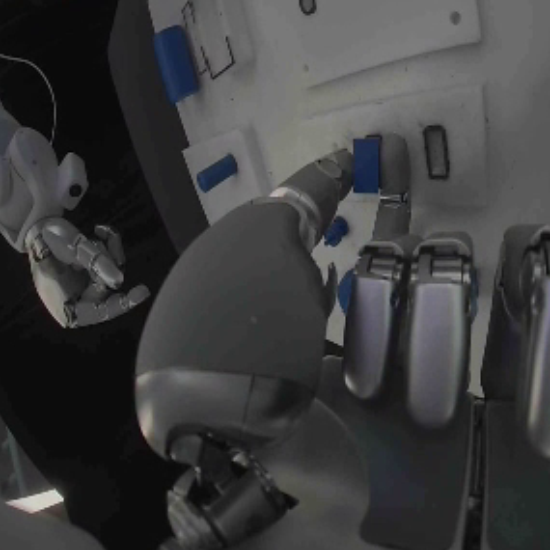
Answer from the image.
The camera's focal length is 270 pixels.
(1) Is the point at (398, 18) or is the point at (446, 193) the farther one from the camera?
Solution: Probably the point at (446, 193).
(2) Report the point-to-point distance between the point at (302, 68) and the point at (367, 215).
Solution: Close to 91 millimetres.
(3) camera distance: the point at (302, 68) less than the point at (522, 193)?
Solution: no
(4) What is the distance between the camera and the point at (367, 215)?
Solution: Somewhere near 172 millimetres.
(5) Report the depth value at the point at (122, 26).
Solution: Somewhere near 378 millimetres.
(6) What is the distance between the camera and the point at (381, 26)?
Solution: The depth is 94 millimetres.
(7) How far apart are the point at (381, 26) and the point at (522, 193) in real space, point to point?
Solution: About 99 millimetres, straight-line.
